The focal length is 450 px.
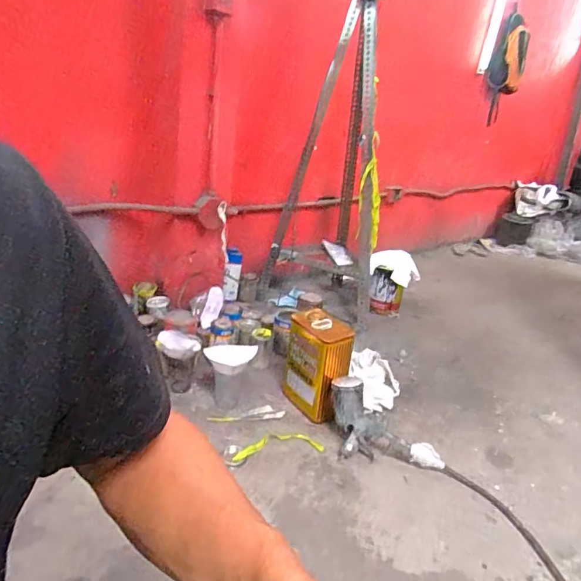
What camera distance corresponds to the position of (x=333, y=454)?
1.099 metres

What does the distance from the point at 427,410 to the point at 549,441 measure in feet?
1.042

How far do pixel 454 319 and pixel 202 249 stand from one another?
3.678 feet

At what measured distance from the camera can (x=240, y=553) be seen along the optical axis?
0.957 ft

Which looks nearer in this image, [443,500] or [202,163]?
[443,500]

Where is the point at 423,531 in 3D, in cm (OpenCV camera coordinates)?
(26.6, 47.6, 92.1)

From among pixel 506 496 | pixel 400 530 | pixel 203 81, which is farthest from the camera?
pixel 203 81

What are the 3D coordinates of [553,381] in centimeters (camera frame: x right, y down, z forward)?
(87.6, 30.1, 147.0)

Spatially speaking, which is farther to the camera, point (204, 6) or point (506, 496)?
point (204, 6)

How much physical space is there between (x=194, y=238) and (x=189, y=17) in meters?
0.637

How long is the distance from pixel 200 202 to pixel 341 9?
84.6 cm

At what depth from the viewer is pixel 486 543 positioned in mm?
906

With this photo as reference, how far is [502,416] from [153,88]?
1371mm

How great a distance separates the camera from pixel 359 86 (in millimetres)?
1597

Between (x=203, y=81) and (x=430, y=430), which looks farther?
(x=203, y=81)

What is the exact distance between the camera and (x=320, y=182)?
6.444ft

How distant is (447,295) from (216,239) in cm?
125.6

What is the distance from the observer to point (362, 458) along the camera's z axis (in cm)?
110.4

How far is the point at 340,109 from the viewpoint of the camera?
171.5cm

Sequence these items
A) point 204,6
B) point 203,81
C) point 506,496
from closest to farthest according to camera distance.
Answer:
point 506,496 → point 204,6 → point 203,81

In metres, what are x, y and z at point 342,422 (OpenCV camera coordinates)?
(0.127, 0.310, 1.090)

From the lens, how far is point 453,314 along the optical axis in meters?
1.986

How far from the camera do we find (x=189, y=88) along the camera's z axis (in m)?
1.338
